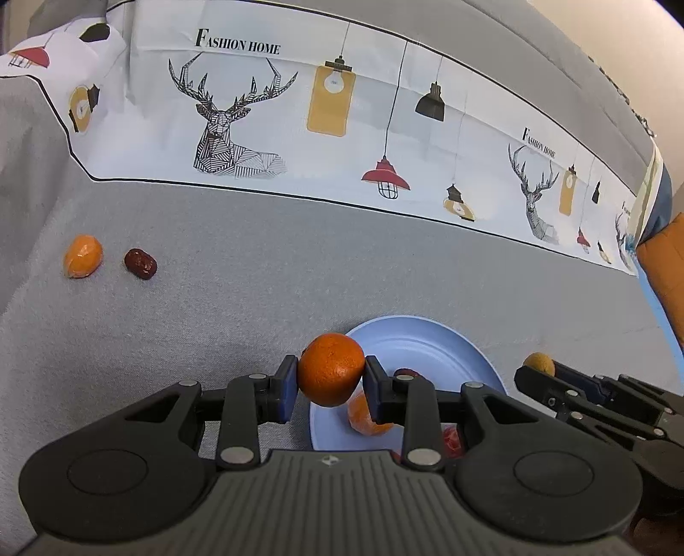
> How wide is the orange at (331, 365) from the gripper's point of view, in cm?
about 2.8 cm
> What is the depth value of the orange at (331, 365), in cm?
about 13.4 cm
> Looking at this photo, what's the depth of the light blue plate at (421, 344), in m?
about 0.296 m
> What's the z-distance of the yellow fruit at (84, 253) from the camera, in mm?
about 215 mm
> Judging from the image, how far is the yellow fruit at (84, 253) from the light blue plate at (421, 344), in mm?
about 325 mm
